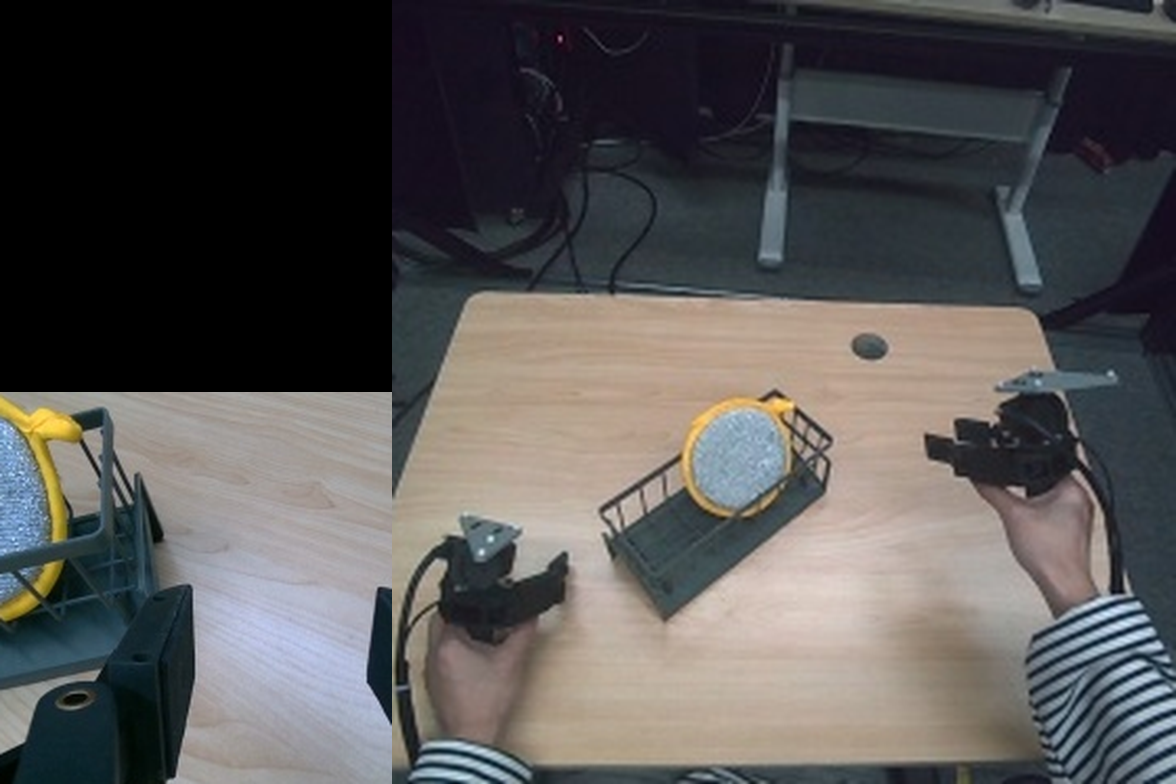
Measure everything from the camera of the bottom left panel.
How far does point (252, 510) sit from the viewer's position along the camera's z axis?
32.2cm

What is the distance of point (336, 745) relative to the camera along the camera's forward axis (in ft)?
0.717

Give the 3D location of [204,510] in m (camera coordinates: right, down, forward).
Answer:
(0.007, -0.056, 0.332)

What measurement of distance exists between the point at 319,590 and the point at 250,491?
10.0 cm

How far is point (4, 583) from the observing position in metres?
0.233

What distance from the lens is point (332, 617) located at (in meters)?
0.259

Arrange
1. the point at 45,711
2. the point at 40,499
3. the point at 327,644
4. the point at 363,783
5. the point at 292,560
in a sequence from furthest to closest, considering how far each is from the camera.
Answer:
the point at 292,560 → the point at 327,644 → the point at 40,499 → the point at 363,783 → the point at 45,711

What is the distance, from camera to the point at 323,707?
0.231 metres

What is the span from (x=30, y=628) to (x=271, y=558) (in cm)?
15.7

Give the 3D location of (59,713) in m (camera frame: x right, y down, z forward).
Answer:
(-0.020, 0.018, 0.068)

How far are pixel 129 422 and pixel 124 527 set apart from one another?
16.1 cm

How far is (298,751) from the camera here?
0.727 ft

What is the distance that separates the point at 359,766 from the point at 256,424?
276mm

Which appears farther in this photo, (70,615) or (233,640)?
(70,615)

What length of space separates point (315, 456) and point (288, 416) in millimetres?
55

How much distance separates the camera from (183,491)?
34.8cm

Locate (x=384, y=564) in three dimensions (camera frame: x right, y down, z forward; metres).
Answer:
(0.117, -0.014, 0.271)

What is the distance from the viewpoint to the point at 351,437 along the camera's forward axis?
0.342 m

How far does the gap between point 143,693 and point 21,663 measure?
228 mm

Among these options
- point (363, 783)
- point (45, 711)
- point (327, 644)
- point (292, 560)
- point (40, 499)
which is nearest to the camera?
point (45, 711)

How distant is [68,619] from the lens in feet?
0.947

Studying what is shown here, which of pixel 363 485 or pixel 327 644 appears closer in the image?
pixel 327 644

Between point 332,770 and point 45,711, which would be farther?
point 332,770
